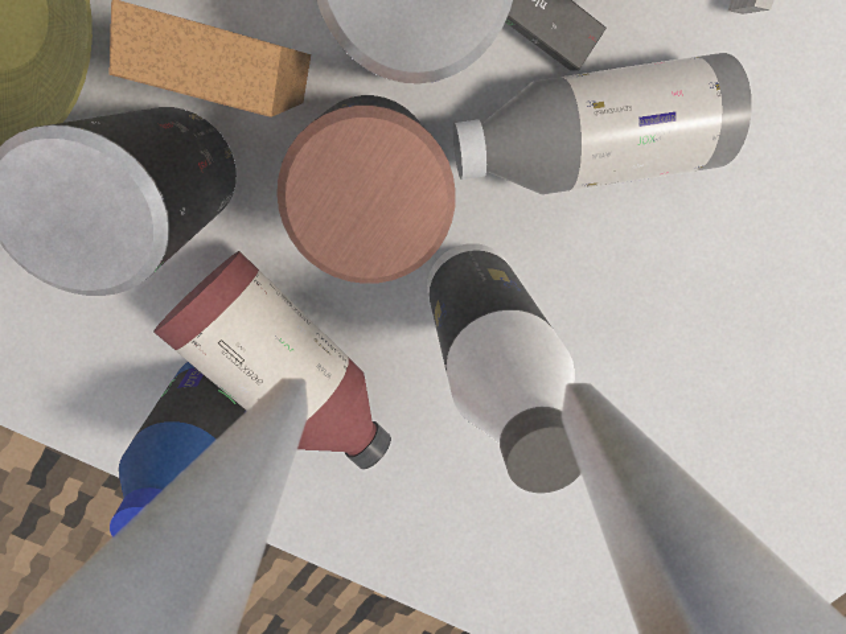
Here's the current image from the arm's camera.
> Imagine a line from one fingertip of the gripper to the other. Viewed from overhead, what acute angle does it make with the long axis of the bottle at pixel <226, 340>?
around 50°
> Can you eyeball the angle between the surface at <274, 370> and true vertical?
around 70°
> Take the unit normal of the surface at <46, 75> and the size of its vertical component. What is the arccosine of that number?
around 49°
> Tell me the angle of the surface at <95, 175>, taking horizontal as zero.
around 0°
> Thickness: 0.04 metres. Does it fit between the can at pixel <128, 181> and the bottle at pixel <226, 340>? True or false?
false
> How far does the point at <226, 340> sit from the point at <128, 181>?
around 0.11 metres
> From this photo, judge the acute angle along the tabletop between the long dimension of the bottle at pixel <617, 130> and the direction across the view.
around 8°
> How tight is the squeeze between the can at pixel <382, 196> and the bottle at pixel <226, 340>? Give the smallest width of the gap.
around 0.05 metres
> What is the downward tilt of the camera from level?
around 65°
